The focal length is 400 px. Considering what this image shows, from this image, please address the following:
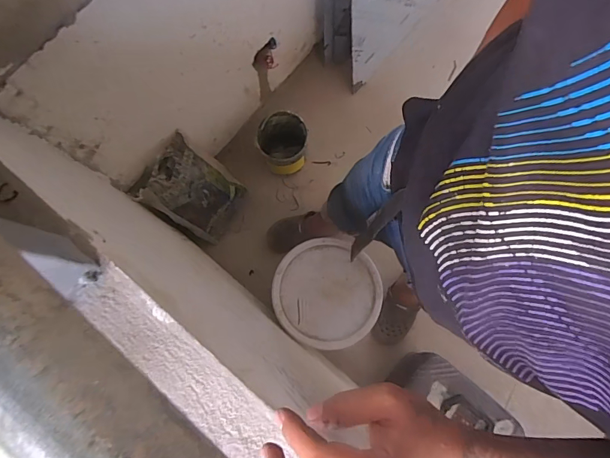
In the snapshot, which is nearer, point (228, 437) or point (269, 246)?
point (228, 437)

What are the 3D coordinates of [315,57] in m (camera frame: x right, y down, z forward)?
(0.039, -0.638, 1.485)

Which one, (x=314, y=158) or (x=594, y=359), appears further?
(x=314, y=158)

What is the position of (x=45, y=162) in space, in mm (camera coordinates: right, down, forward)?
(-717, -183, 1103)

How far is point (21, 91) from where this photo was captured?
0.686 metres

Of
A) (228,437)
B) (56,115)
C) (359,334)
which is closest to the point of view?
(228,437)

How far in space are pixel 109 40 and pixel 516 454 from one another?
872 millimetres

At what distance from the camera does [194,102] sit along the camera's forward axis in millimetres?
1130

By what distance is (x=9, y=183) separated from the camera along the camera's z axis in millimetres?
443

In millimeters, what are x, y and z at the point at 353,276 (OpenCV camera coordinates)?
(129, 128, 1072)

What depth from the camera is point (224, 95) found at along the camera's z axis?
48.60 inches

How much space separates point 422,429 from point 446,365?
3.026 ft

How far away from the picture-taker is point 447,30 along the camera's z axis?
1481mm

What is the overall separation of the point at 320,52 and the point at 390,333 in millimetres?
1037

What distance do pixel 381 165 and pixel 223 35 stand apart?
0.661m

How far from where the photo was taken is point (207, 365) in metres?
0.398

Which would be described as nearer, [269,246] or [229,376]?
[229,376]

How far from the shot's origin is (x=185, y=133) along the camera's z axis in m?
1.182

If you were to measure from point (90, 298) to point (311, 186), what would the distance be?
108.8 centimetres

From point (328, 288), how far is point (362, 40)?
0.803 m

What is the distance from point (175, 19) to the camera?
854 mm

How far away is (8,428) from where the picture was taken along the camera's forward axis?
0.130 m

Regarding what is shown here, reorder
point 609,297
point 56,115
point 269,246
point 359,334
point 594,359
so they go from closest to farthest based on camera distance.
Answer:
point 609,297 < point 594,359 < point 56,115 < point 359,334 < point 269,246
